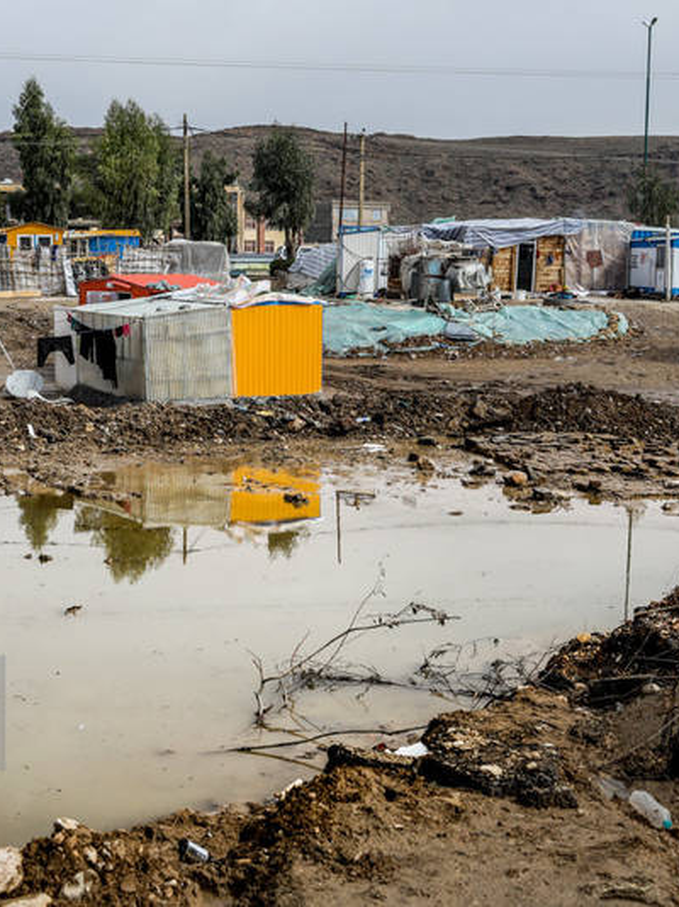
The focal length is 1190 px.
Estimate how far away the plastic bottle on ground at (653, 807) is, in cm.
632.4
